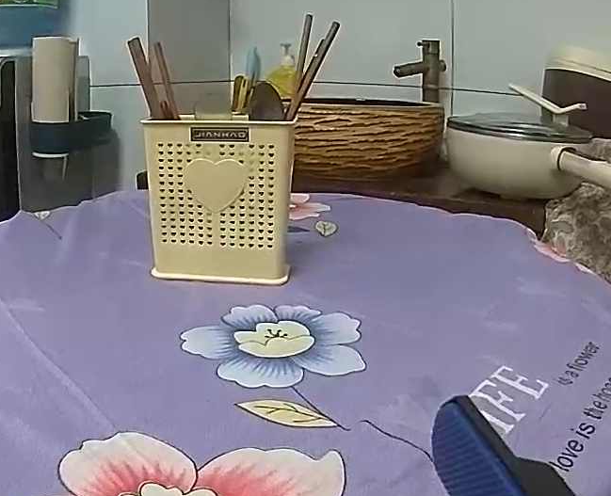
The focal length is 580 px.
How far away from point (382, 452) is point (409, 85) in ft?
4.027

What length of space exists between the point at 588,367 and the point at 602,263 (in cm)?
58.3

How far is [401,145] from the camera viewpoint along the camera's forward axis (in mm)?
1056

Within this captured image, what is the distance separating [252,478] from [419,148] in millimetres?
902

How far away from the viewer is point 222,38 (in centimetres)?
144.2

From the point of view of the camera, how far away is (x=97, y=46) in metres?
1.156

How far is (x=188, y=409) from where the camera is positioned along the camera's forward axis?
33.3 cm

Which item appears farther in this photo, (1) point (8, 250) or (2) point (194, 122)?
(1) point (8, 250)

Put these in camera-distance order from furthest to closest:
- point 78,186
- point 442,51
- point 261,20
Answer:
point 261,20, point 442,51, point 78,186

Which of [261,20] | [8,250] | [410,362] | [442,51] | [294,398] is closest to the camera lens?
[294,398]

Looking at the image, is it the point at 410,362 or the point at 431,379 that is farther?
the point at 410,362

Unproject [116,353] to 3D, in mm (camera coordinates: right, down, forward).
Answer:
(-135, 77, 395)

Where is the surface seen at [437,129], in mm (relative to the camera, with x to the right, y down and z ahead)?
(265, -230, 1107)

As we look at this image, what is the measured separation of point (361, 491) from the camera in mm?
259

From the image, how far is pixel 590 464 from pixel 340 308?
259 millimetres

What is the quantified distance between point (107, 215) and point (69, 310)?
1.024ft

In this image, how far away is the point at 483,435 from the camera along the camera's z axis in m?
0.106

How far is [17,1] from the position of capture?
0.971 m

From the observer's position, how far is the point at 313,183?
3.497 feet

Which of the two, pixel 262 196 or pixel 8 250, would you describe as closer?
pixel 262 196

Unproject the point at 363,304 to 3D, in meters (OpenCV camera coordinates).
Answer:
(0.051, 0.049, 0.503)

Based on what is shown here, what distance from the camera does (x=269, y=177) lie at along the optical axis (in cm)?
51.8

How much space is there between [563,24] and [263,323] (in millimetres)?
1180
